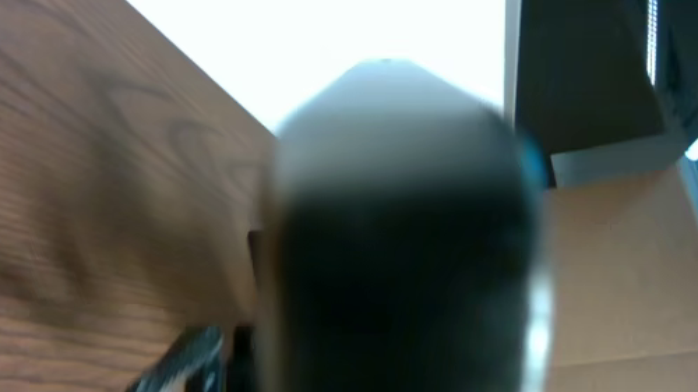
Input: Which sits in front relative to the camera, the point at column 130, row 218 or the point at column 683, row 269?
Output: The point at column 130, row 218.
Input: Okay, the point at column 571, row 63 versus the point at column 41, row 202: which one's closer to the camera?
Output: The point at column 41, row 202.
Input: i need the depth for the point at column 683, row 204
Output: Approx. 97.0 cm.
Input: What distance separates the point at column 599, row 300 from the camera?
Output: Approx. 97.1 cm.
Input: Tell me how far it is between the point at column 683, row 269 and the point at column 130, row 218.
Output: Approx. 107.2 cm.
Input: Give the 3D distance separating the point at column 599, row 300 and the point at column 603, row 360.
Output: Approx. 12.9 cm.
